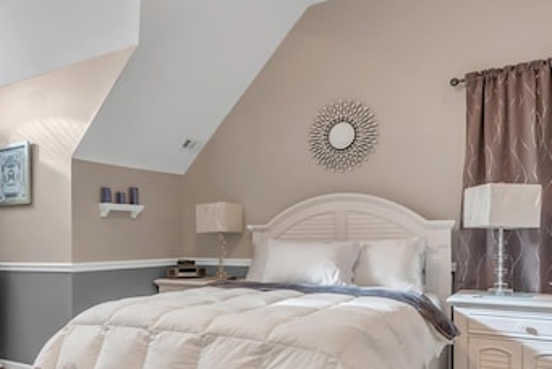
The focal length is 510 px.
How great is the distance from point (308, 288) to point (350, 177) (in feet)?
4.01

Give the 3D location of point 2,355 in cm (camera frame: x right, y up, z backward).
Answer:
(-228, -142, -387)

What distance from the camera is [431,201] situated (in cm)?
380

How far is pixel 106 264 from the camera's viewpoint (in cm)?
395

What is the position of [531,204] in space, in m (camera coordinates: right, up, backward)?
(1.46, -0.14, -3.15)

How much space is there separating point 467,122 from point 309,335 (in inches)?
93.9

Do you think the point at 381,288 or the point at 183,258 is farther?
the point at 183,258

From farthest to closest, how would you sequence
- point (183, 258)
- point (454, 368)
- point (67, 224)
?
point (183, 258) → point (67, 224) → point (454, 368)

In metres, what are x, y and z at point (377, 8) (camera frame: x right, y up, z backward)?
(0.73, 1.29, -4.12)

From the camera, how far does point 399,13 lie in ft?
13.3

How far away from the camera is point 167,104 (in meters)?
4.10

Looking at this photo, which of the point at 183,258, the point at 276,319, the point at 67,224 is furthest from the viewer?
the point at 183,258

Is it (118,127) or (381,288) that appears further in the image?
(118,127)

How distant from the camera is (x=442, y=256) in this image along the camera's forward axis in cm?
362

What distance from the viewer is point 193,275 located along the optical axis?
14.5ft

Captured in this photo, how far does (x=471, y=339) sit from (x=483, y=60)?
1.86 meters

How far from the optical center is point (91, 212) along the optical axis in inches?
153

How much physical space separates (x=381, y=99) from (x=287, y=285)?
1.64 meters

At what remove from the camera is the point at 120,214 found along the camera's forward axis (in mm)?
4175

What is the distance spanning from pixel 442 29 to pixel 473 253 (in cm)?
158

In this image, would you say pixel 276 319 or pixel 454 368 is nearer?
pixel 276 319

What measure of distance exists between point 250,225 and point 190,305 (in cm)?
199

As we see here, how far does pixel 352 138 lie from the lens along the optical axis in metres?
4.09
